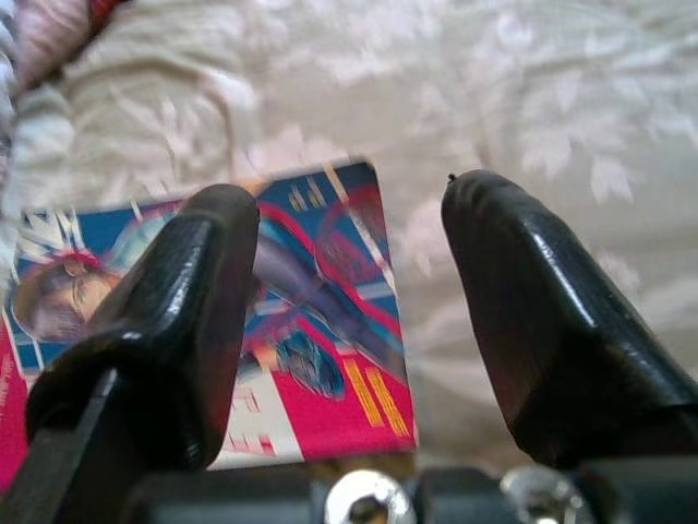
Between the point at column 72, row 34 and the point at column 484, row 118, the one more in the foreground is the point at column 484, row 118.
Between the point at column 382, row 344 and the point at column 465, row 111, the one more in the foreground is the point at column 382, row 344.
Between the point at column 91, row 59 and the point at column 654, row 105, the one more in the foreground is the point at column 654, row 105.
